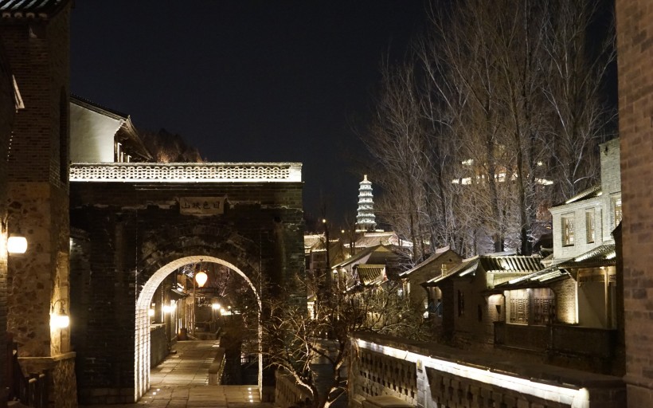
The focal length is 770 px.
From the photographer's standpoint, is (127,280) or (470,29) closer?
(127,280)

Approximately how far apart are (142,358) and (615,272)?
15.1 m

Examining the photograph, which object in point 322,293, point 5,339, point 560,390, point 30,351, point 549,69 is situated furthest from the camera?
point 549,69

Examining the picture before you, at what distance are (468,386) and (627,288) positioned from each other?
1.48 m

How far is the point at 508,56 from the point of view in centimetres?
3247

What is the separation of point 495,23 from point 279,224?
597 inches

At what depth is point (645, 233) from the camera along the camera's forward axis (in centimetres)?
561

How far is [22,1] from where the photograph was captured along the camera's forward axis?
57.7 feet

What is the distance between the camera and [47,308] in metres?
17.4

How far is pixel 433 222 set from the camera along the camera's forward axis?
1604 inches

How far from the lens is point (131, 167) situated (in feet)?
77.0

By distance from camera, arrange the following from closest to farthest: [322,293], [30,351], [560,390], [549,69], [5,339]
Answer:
[560,390] < [5,339] < [30,351] < [322,293] < [549,69]

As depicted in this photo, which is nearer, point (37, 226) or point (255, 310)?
point (37, 226)

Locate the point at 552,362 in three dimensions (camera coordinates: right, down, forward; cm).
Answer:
(785, 552, 2680)

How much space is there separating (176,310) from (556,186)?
22.7 metres

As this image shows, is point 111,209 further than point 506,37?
No

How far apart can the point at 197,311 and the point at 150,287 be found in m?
36.7

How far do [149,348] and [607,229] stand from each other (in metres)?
16.4

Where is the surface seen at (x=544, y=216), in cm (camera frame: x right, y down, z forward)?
(1116, 63, 3950)

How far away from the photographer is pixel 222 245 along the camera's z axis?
77.8 feet

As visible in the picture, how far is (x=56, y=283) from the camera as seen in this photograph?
59.6 ft

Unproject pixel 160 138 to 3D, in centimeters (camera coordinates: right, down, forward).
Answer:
(-1604, -635, 7450)

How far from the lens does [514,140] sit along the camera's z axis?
108 feet
